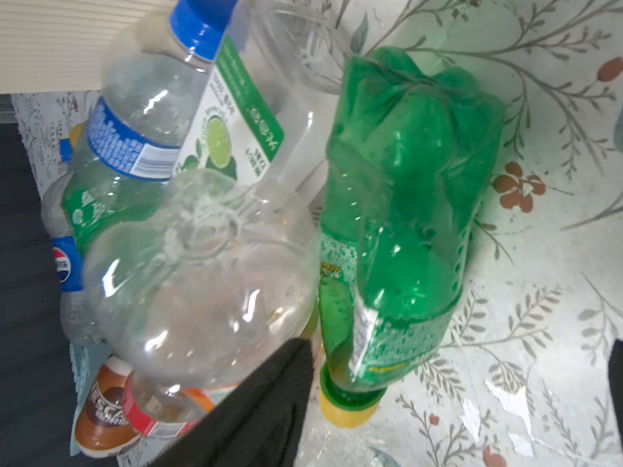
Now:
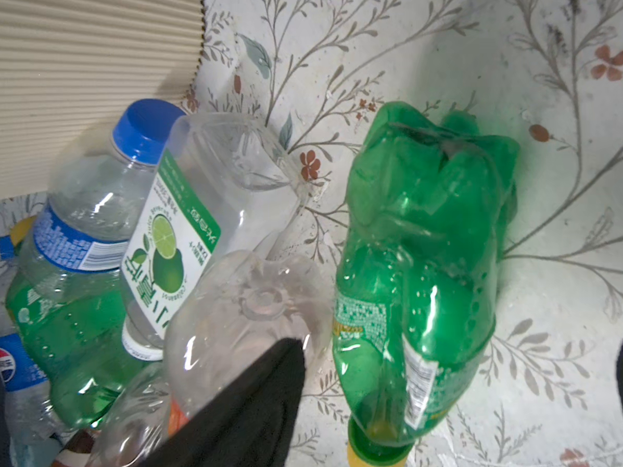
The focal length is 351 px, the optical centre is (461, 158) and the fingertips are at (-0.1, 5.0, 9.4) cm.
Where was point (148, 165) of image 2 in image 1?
[205, 61]
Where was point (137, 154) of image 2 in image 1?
[195, 45]
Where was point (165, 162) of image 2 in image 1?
[224, 51]
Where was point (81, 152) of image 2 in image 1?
[136, 45]
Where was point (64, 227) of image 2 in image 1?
[116, 123]
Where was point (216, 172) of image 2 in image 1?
[282, 63]
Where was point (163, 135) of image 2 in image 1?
[224, 20]
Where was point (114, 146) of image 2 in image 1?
[171, 34]
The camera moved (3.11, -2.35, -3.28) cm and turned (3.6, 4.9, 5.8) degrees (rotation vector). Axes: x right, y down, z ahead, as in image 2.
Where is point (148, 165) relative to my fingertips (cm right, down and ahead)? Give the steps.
Same point in image 1: (205, 61)
Lens distortion: small, but non-square pixels can throw off triangulation
Depth by eye ≈ 19.0 cm
Right of the camera = (x - centre x) · depth / focal length = (148 - 461) · 19.0 / 351 = -16.9 cm
Down from the camera = (y - centre y) · depth / focal length = (165 - 158) · 19.0 / 351 = 0.4 cm
From the fingertips = (right, down, depth) - fingertips = (-16.9, 0.4, 19.0) - (-0.1, 5.0, 9.4) = (-16.8, -4.6, 9.6) cm
Would the fingertips close on that exact spot? no
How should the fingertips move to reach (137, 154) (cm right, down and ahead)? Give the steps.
Same point in image 1: (195, 45)
Lens distortion: small, but non-square pixels can throw off triangulation
Depth by eye ≈ 18.4 cm
Right of the camera = (x - centre x) · depth / focal length = (137 - 461) · 18.4 / 351 = -17.0 cm
Down from the camera = (y - centre y) · depth / focal length = (154 - 158) · 18.4 / 351 = -0.2 cm
From the fingertips = (right, down, depth) - fingertips = (-17.0, -0.2, 18.4) - (-0.1, 5.0, 9.4) = (-16.9, -5.2, 9.0) cm
Would the fingertips close on that exact spot? no
